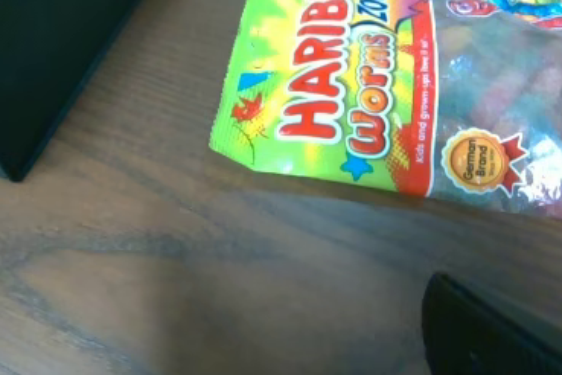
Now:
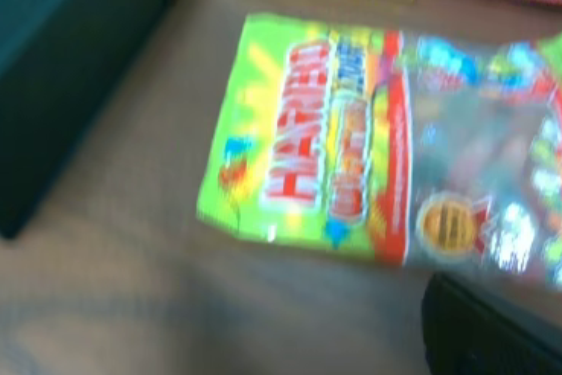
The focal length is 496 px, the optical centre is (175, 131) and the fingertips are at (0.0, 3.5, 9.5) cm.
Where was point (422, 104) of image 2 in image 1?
[450, 37]
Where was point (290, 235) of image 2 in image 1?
[307, 172]
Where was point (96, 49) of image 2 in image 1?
out of view
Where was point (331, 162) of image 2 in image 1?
[351, 97]
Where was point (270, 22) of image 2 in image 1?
out of view
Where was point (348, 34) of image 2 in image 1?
out of view
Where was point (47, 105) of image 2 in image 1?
[51, 38]
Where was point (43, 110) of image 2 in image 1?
[46, 43]
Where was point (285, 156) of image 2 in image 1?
[303, 91]
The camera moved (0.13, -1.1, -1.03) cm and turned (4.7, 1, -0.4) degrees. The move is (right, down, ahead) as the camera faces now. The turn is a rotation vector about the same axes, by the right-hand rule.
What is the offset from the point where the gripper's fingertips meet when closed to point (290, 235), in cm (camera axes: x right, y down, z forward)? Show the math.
In image 1: (307, 172)
Lens distortion: small
Corrected for the turn = (307, 172) rotated by (-4.7, -1, 0.4) degrees = (299, 214)
Parallax in y = 214 - 235 = -21 px
Pixels from centre = 214 - 131 = 83 px
Depth = (focal length * move down - pixels from centre * move ahead) / parallax = (496 * (-1.1) - 83 * (-1.03)) / (-21) = (-545.6 - (-85.49)) / (-21) = -460.11 / (-21) = 21.9 cm
Right of the camera = (x - centre x) * depth / focal length = (290 - 175) * 21.9 / 496 = 5.1 cm
Down from the camera = (y - centre y) * depth / focal length = (235 - 131) * 21.9 / 496 = 4.6 cm
From the fingertips = (right, down, depth) - fingertips = (5.1, 4.6, 21.9) - (0.0, 3.5, 9.5) = (5.1, 1.1, 12.4) cm
Is that point where the fingertips would close? no
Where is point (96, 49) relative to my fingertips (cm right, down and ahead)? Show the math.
In image 1: out of view, so can't triangulate
Estimated depth ≈ 24.6 cm
Right of the camera = (x - centre x) * depth / focal length = (96 - 175) * 24.6 / 496 = -3.9 cm
Down from the camera = (y - centre y) * depth / focal length = (49 - 131) * 24.6 / 496 = -4.1 cm
From the fingertips = (right, down, depth) - fingertips = (-3.9, -4.1, 24.6) - (0.0, 3.5, 9.5) = (-3.9, -7.6, 15.1) cm
Is that point where the fingertips would close? no
